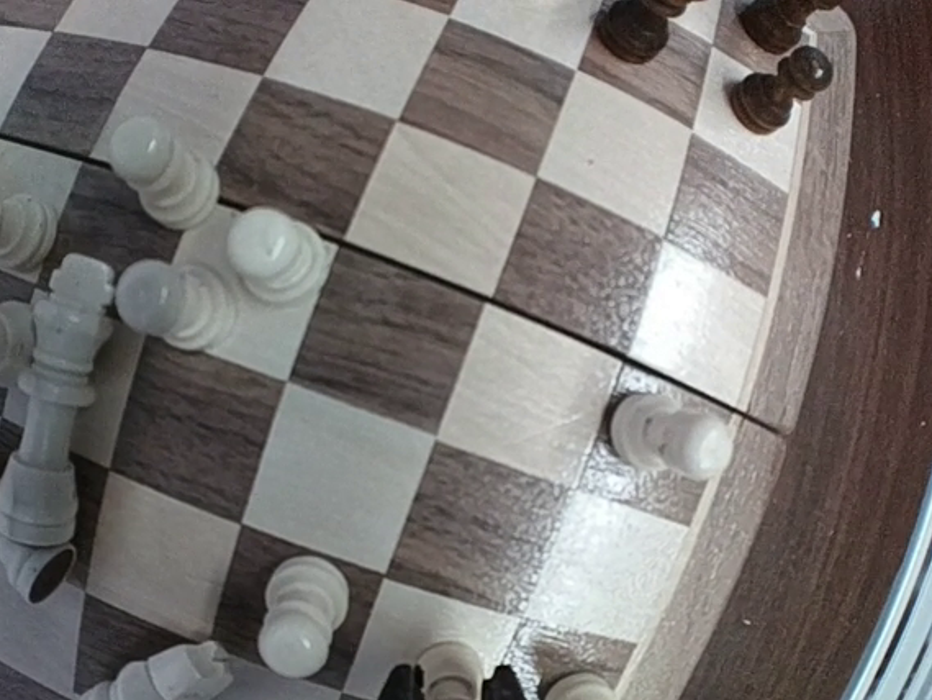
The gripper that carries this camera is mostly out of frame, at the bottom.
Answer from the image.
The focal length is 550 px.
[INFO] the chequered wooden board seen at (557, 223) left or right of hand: right
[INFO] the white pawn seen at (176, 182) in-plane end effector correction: 5 centimetres left / 9 centimetres up
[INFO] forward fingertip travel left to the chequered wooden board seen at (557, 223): 5 centimetres
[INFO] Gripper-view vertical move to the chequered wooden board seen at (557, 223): up
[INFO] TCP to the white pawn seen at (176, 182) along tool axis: 3 centimetres
